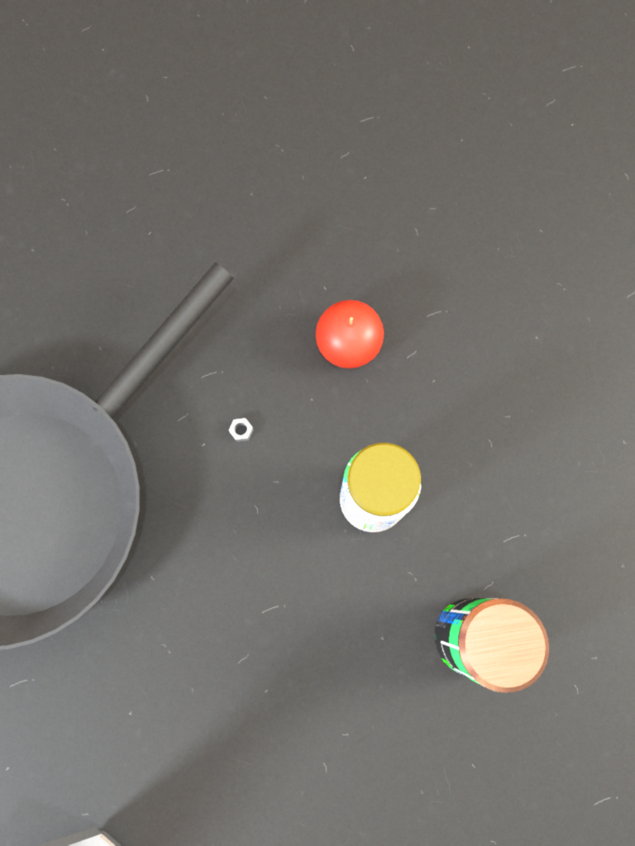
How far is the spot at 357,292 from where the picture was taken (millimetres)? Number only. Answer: 721
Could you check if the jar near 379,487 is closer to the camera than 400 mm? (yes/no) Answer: no
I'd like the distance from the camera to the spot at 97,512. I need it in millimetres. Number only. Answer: 666
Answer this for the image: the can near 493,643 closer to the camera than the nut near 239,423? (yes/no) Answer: yes
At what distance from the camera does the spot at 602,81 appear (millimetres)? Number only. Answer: 778
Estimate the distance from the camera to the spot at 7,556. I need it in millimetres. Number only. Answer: 656
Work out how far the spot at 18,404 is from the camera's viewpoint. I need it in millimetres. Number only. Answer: 678
